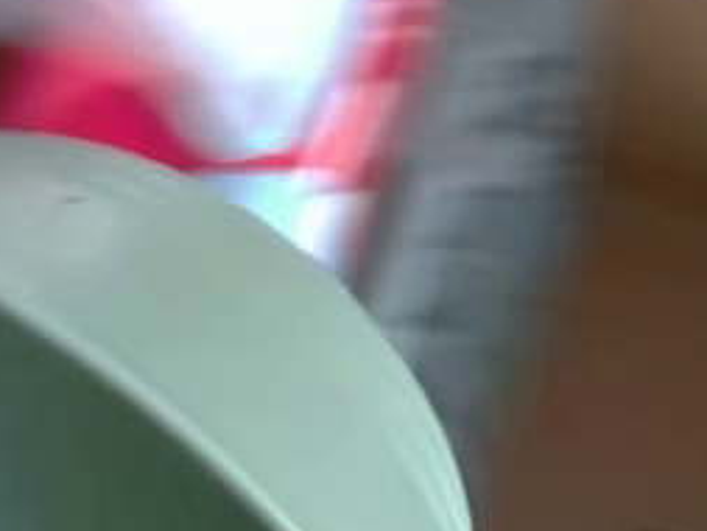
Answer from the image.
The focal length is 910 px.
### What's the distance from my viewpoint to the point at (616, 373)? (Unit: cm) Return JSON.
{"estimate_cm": 110.2}

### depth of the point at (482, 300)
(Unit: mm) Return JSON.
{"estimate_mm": 552}

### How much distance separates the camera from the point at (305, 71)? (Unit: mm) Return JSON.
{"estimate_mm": 432}

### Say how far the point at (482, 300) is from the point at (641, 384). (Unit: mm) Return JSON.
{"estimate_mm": 621}

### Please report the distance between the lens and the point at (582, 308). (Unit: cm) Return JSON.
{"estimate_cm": 113.1}

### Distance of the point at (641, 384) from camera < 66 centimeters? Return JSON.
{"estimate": false}

